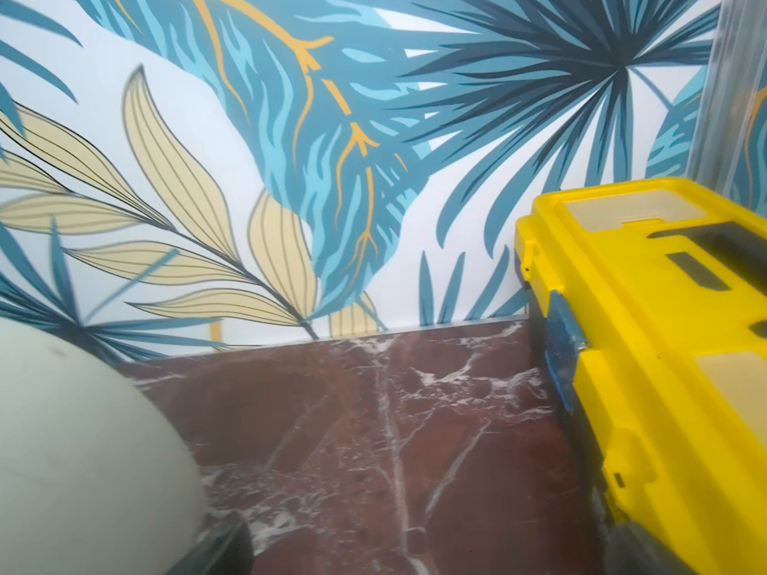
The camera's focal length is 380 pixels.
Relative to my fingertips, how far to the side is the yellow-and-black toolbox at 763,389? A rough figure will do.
142 millimeters to the right, more or less.
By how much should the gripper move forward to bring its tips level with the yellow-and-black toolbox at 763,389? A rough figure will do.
Close to 71 millimeters.
